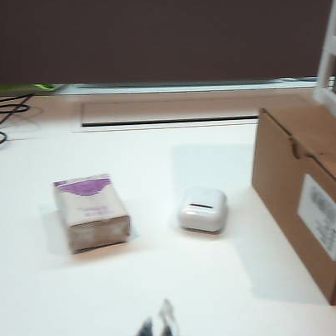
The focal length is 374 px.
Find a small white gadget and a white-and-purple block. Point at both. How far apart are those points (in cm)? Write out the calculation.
Small white gadget: pixel (203, 209), depth ~ 33.4 cm
White-and-purple block: pixel (89, 211), depth ~ 31.9 cm
Difference in the image plane ~ 9.7 cm
Depth difference = 33.4 - 31.9 = 1.5 cm
Distance = sqrt(difference in the image plane**2 + depth difference**2) = sqrt(9.7**2 + 1.5**2) = 9.8 cm
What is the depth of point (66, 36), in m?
0.582
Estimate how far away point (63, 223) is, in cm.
34.8
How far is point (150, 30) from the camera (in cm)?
60.1
